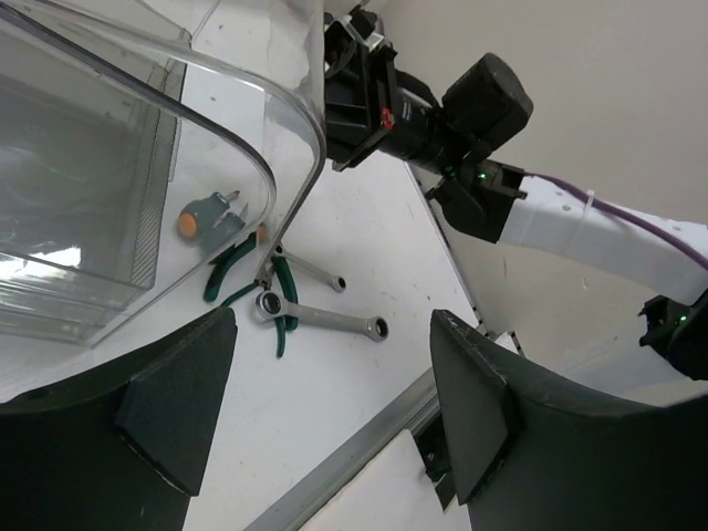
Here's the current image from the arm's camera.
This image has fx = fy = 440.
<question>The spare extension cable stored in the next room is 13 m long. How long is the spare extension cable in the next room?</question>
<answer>13 m</answer>
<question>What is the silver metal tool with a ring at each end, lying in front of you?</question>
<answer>A wrench</answer>
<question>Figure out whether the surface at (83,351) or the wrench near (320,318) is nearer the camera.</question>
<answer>surface at (83,351)</answer>
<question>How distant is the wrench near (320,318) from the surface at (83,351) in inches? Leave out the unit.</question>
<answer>10.4</answer>
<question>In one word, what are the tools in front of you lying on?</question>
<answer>Table</answer>
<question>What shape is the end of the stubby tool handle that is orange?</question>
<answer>The orange end is round.</answer>
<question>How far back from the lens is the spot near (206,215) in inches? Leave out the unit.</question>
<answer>19.9</answer>
